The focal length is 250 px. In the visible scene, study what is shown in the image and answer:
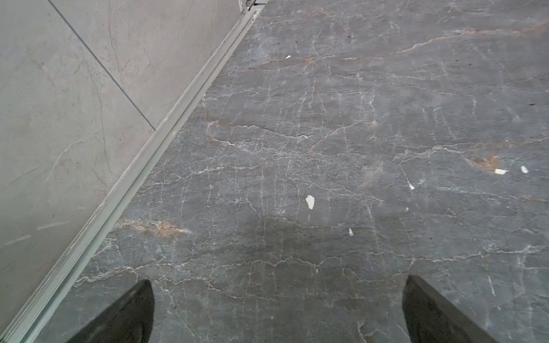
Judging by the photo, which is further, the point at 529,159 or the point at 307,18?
the point at 307,18

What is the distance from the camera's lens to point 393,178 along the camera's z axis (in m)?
0.181

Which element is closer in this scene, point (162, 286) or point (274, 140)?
point (162, 286)

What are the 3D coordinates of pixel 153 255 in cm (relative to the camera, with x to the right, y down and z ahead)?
(-8.9, 5.7, 19.2)

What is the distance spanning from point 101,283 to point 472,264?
0.802 feet

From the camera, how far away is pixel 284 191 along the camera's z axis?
0.640ft

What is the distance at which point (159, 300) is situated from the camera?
0.573ft

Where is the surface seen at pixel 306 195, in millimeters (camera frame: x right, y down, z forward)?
(24, 16, 190)

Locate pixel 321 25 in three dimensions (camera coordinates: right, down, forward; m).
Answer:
(0.058, -0.169, 0.297)

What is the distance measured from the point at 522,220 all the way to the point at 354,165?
10.3cm

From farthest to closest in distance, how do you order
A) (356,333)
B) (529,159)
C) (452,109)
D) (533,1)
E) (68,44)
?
1. (533,1)
2. (68,44)
3. (452,109)
4. (529,159)
5. (356,333)

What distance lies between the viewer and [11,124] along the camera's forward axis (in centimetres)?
20.2

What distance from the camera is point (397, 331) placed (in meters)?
0.139

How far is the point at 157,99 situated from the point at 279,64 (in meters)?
0.164

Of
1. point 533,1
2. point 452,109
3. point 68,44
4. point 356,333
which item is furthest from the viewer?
point 533,1

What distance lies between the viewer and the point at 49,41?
21.0 centimetres

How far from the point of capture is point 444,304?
0.256 feet

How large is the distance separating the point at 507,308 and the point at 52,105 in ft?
1.161

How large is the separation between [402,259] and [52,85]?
306 millimetres

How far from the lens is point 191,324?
0.535ft

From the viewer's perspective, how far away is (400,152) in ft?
0.625

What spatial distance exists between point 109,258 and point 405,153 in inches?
9.35

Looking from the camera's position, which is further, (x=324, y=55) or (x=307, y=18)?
(x=307, y=18)
